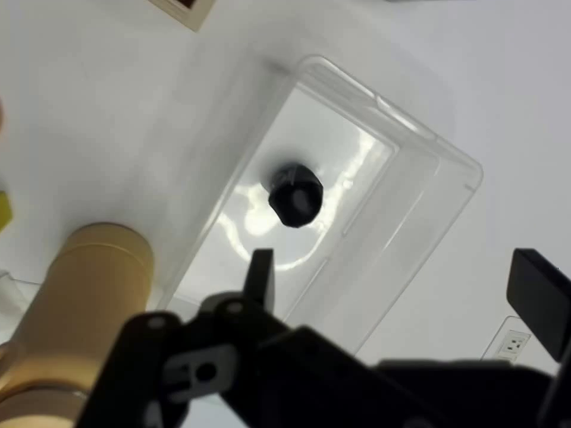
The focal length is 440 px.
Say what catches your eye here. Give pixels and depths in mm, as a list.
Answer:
- bowl-like vessel here (395, 228): 488 mm

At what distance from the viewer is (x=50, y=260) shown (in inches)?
18.75

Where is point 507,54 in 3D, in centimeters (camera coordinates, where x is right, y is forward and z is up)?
(24.5, 47.3, 17.6)

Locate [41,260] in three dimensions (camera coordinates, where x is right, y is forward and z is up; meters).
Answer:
(-0.256, 0.475, -0.049)

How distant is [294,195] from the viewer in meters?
0.44

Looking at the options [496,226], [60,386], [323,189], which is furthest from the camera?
[496,226]

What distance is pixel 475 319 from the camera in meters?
0.63

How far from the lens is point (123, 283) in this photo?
1.275 feet

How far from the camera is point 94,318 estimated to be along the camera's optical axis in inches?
13.14

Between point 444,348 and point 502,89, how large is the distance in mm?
380

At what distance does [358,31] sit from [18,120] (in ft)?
1.09

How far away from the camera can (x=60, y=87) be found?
16.03 inches

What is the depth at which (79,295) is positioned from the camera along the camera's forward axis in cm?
35.0

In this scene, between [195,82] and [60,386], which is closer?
[60,386]

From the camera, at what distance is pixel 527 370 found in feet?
0.31

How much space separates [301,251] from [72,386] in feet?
0.96

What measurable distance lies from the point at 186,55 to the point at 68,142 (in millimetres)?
140

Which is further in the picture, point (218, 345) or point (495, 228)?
point (495, 228)
